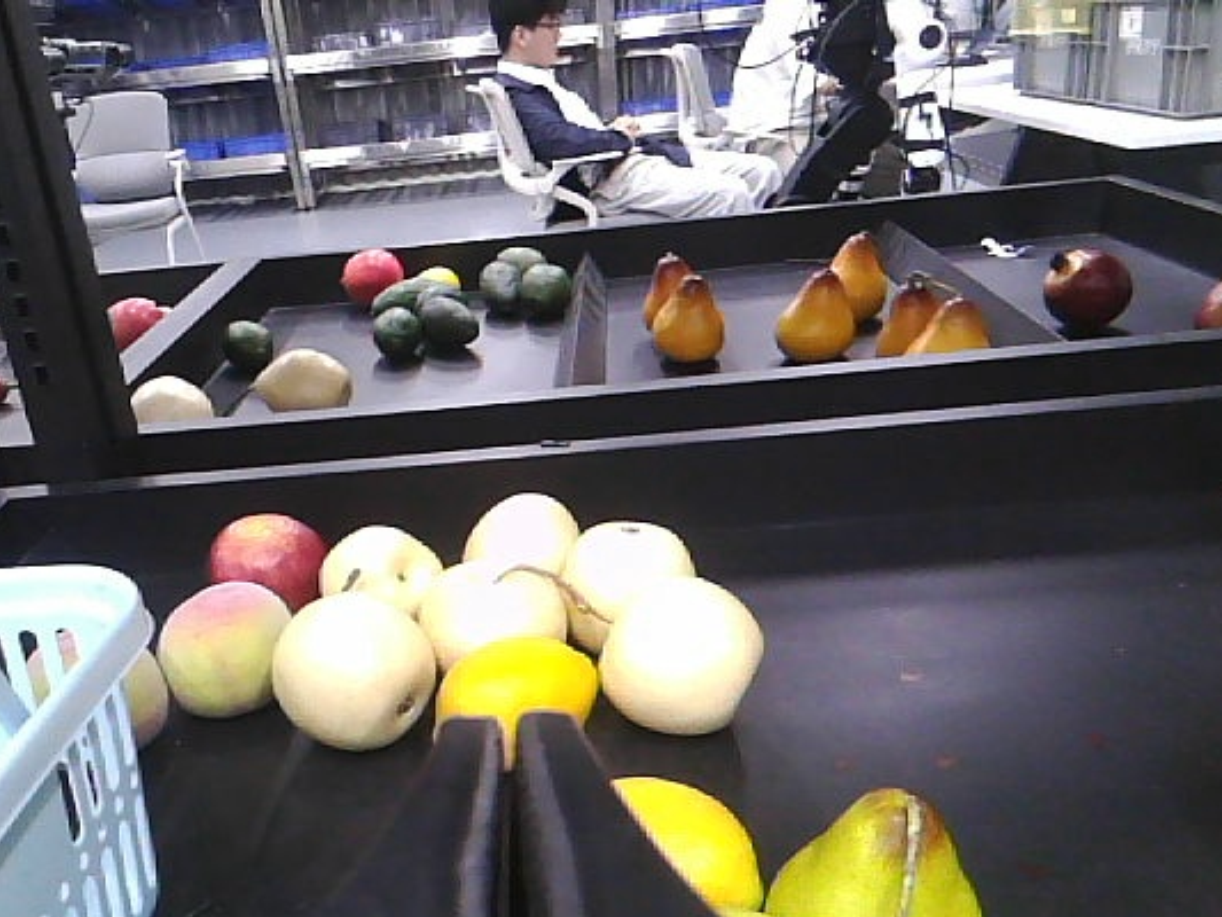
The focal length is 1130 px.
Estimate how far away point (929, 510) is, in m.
0.80
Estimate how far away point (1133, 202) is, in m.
1.41
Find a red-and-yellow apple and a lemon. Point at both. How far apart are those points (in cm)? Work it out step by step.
Red-and-yellow apple: pixel (216, 640), depth ≈ 62.5 cm
Lemon: pixel (695, 831), depth ≈ 43.9 cm
Offset across the image ≈ 23.7 cm
Depth offset = 62.5 − 43.9 = 18.6 cm
Straight-line distance = √(offset across the image² + depth offset²) = √(23.7² + 18.6²) = 30.1 cm
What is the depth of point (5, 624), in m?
0.49
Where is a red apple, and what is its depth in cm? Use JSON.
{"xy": [1087, 280], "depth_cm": 108.6}
